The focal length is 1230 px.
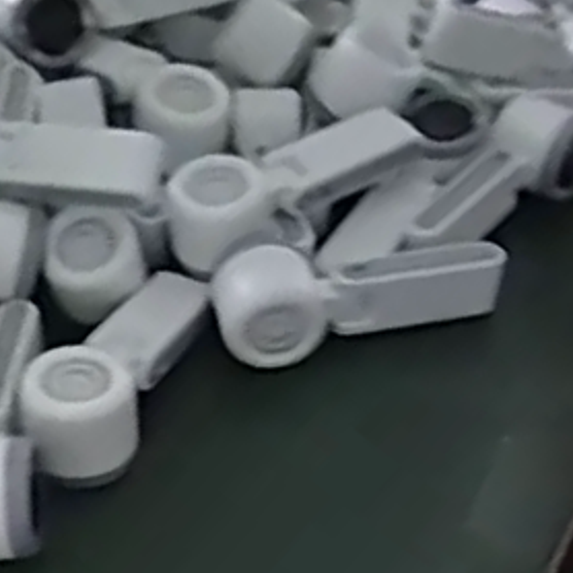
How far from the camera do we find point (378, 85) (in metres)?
0.78

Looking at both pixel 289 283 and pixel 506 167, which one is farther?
pixel 506 167

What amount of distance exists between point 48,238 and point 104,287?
4.2 cm

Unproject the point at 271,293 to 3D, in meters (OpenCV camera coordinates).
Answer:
(-0.009, 0.004, 0.706)

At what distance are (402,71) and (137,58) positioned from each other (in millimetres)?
171

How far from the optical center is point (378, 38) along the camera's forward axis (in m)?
0.77

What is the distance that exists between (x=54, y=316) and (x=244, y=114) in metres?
0.19

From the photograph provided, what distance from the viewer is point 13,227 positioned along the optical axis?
2.260ft

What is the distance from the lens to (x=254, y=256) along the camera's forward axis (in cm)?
70.4

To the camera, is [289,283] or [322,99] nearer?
[289,283]

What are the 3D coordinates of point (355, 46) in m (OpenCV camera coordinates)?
(0.042, -0.145, 0.767)

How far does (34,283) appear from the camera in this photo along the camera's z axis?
68.9 centimetres

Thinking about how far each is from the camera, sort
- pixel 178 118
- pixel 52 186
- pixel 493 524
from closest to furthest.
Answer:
pixel 493 524 < pixel 52 186 < pixel 178 118

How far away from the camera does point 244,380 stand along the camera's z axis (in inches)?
27.16

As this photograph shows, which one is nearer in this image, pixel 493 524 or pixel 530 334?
pixel 493 524

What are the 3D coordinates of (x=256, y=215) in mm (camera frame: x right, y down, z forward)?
(-17, -41, 713)

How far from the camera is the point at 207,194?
0.71 meters

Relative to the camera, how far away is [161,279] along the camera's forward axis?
72.3 centimetres

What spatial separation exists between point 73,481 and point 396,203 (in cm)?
29.1

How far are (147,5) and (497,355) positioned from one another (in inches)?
13.38

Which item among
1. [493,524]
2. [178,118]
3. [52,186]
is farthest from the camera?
[178,118]

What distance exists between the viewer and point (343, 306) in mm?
708

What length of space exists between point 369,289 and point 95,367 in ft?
0.57
